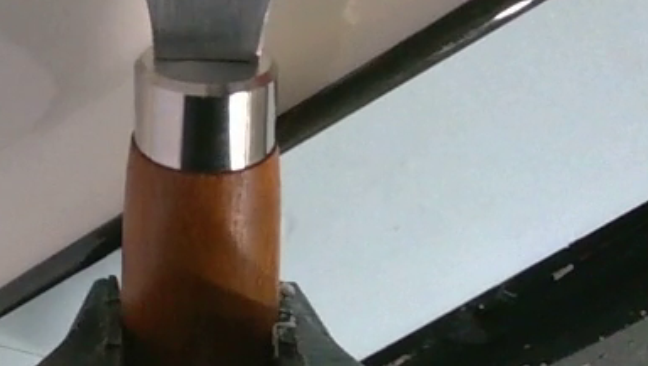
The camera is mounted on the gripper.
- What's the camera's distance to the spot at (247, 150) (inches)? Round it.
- 4 inches
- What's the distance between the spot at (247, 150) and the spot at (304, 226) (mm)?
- 58 millimeters
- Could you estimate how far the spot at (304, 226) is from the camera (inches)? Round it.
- 6 inches
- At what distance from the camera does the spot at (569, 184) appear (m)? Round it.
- 0.16 meters
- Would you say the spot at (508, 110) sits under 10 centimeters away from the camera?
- No
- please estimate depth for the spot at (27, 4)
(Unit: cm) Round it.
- 11 centimeters
